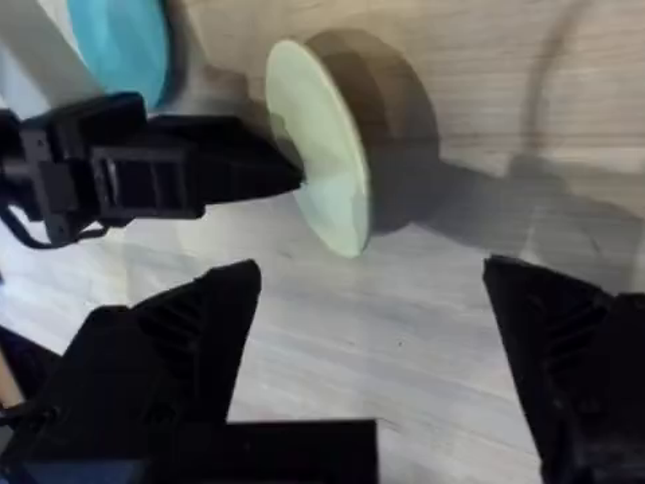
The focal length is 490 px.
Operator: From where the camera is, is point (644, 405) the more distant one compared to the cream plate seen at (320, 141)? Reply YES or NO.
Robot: NO
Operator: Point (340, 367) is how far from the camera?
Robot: 363 mm
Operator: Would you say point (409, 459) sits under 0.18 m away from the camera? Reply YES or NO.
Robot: NO
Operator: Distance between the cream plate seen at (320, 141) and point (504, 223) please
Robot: 101 mm
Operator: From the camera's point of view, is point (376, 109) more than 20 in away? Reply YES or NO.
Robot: NO
